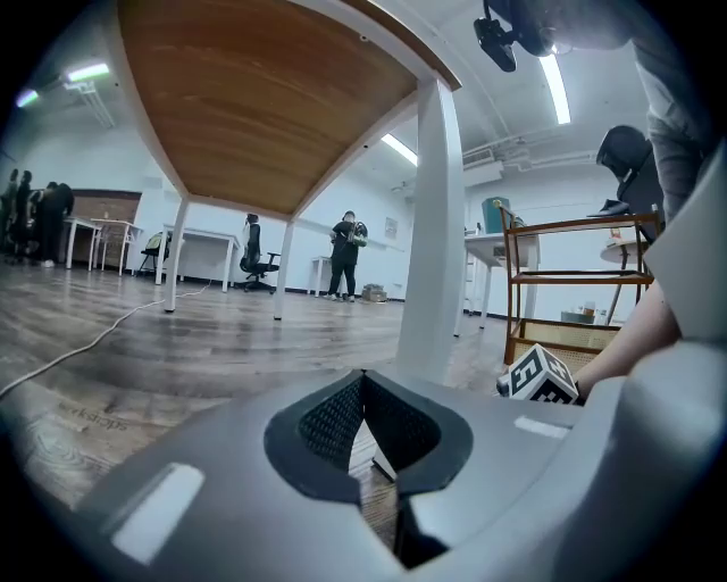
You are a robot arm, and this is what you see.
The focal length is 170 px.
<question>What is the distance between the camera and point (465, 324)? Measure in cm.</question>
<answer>181.2 cm, roughly.</answer>
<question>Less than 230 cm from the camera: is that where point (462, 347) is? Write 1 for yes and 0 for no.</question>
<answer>1</answer>
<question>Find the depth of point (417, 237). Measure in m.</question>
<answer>The camera is 0.209 m from point (417, 237).</answer>
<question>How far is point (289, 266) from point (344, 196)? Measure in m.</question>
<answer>The distance is about 1.946 m.</answer>
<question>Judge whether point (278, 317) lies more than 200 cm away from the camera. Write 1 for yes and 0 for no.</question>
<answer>0</answer>
